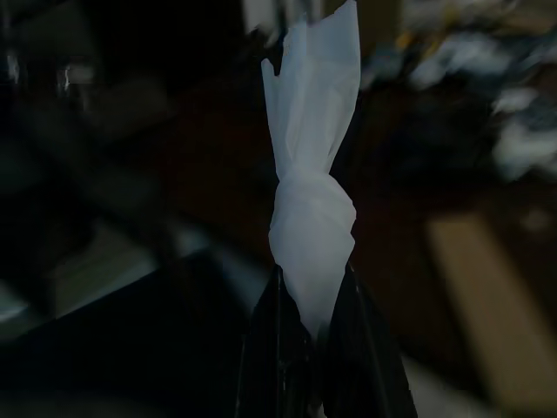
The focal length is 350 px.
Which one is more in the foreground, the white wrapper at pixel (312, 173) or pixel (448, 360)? the white wrapper at pixel (312, 173)
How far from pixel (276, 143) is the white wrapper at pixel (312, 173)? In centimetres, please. approx. 2.0 cm
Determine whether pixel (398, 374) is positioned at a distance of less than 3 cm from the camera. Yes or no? no
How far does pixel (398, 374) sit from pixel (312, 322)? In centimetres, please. approx. 1.9 cm
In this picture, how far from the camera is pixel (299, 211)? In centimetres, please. approx. 7.8 cm
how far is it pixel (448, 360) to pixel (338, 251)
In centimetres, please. approx. 19.1 cm
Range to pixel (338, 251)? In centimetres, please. approx. 7.7 cm
